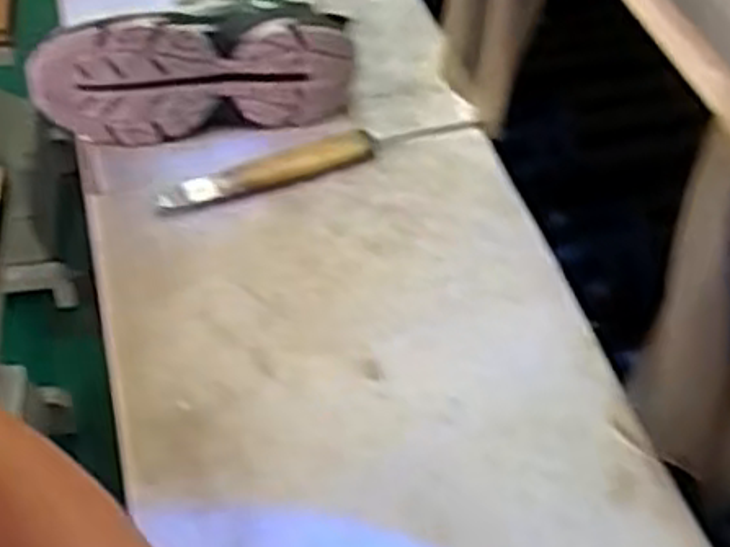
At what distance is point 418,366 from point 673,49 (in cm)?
24.1

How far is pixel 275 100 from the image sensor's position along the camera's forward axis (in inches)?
31.15

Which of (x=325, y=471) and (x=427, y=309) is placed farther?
(x=427, y=309)

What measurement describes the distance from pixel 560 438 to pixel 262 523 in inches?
7.15

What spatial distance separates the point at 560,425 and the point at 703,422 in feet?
0.27

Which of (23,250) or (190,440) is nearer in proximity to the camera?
(190,440)

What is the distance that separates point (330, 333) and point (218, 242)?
0.11 metres

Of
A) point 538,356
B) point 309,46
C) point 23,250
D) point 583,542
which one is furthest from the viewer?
point 23,250

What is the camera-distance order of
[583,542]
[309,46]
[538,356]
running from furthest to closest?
[309,46], [538,356], [583,542]

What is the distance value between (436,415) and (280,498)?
0.356ft

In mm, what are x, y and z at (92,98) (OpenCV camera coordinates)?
(-200, -127, 760)

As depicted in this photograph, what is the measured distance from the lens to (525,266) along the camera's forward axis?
2.327ft

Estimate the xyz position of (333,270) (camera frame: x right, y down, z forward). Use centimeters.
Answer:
(-2.1, -0.2, 69.8)

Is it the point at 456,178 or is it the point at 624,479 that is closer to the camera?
the point at 624,479

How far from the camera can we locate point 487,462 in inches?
23.12

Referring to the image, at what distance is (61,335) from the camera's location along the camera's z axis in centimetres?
168.4

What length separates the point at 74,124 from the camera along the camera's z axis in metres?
0.78

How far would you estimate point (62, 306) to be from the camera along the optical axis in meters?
1.68

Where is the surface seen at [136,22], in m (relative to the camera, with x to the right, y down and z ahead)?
(-0.158, -0.172, 0.720)

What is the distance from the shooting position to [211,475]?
571mm

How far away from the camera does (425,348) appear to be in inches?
25.89

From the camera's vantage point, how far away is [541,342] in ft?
2.17

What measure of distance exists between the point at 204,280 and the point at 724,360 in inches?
13.10
